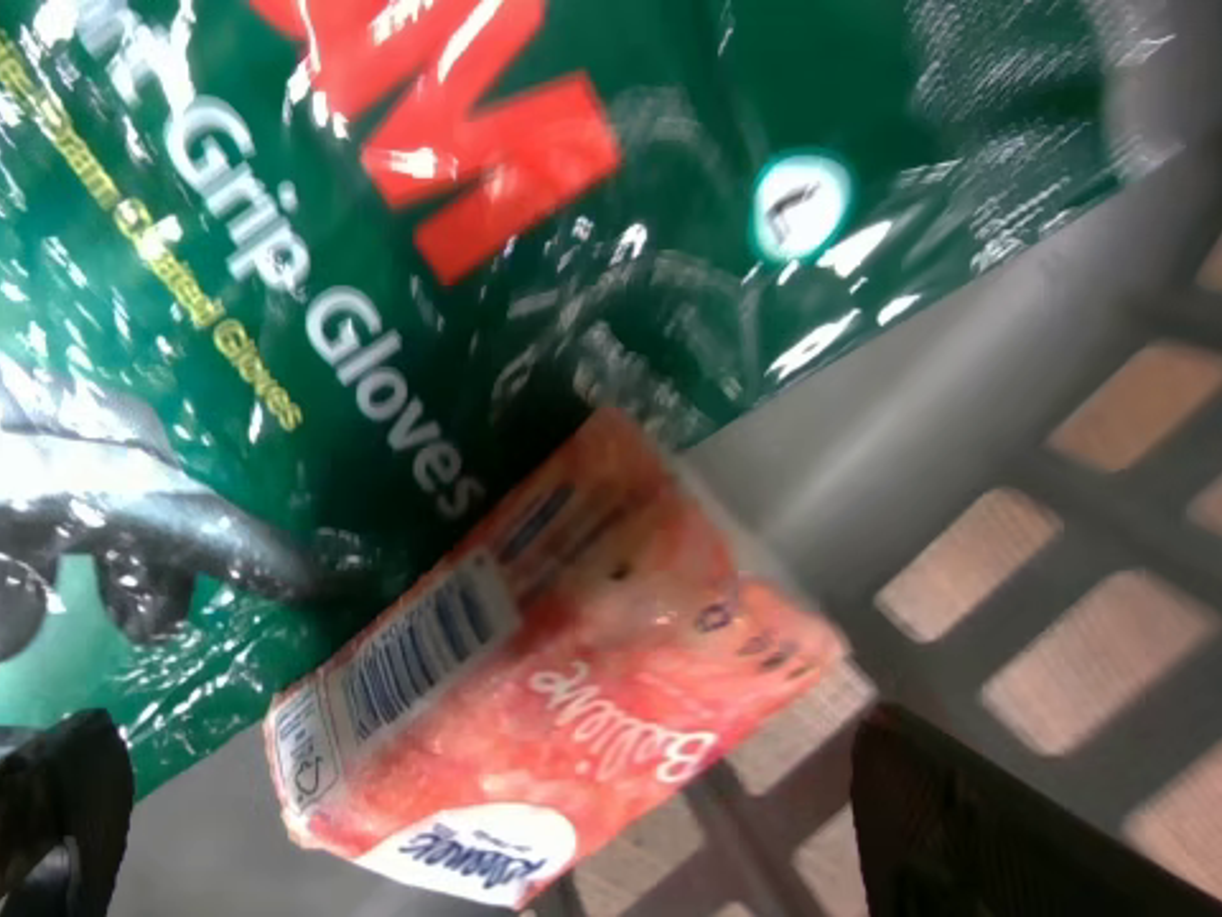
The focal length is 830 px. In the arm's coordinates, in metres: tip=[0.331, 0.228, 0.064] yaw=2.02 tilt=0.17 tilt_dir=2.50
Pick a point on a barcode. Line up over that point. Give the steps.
Barcode: pixel (456, 620)
Spot straight below the gripper: (476, 699)
Error right in the picture ~ -0.001 m
Error up in the picture ~ 0.006 m
Picture right, in the arm's axes = (cos(yaw), sin(yaw)) = (cos(2.02), sin(2.02)) = (-0.434, 0.901)
Picture up, in the arm's axes = (-sin(yaw), cos(yaw)) = (-0.901, -0.434)
Move = error right * picture right + error up * picture up = -0.001 * (-0.434, 0.901) + 0.006 * (-0.901, -0.434) = (-0.005, -0.004) m
Target = tip + move = (0.331, 0.228) + (-0.005, -0.004) = (0.326, 0.224) m
Length of the move = sqrt((-0.005)**2 + (-0.004)**2) = 0.006 m
Lined up already (within 0.02 m)? 0.006 < 0.02, so yes
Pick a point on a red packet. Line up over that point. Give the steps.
Red packet: pixel (591, 650)
Spot straight below the gripper: (476, 699)
Error right in the picture ~ 0.015 m
Error up in the picture ~ 0.007 m
Picture right, in the arm's axes = (cos(yaw), sin(yaw)) = (cos(2.02), sin(2.02)) = (-0.434, 0.901)
Picture up, in the arm's axes = (-sin(yaw), cos(yaw)) = (-0.901, -0.434)
Move = error right * picture right + error up * picture up = 0.015 * (-0.434, 0.901) + 0.007 * (-0.901, -0.434) = (-0.013, 0.010) m
Target = tip + move = (0.331, 0.228) + (-0.013, 0.010) = (0.318, 0.238) m
Length of the move = sqrt((-0.013)**2 + 0.010**2) = 0.016 m
Lined up already (within 0.02 m)? 0.016 < 0.02, so yes
